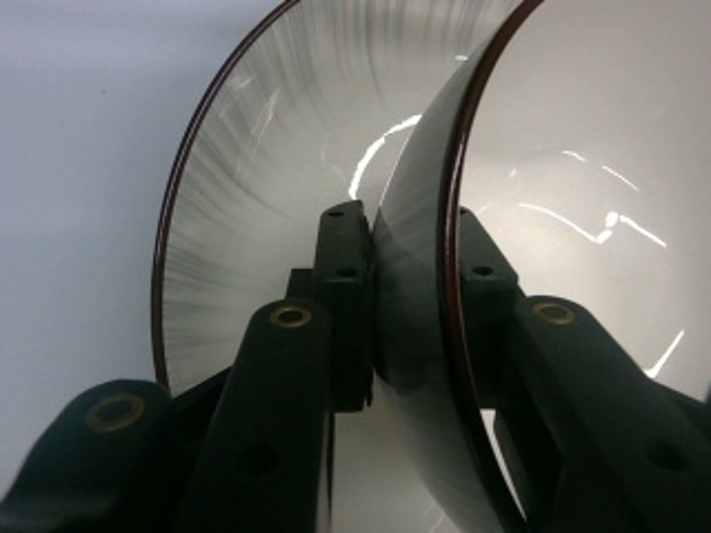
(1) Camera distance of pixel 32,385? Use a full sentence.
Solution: Along the camera's viewing axis, pixel 32,385 is 0.10 metres out.
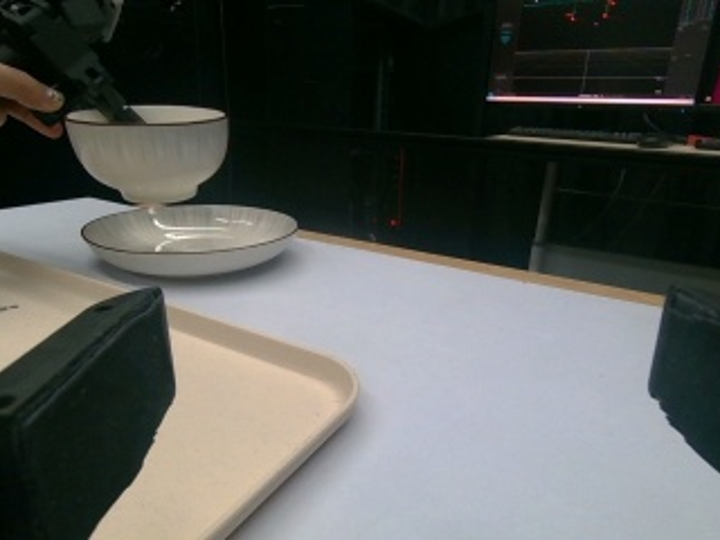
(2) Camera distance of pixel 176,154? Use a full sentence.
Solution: Along the camera's viewing axis, pixel 176,154 is 0.37 metres out.
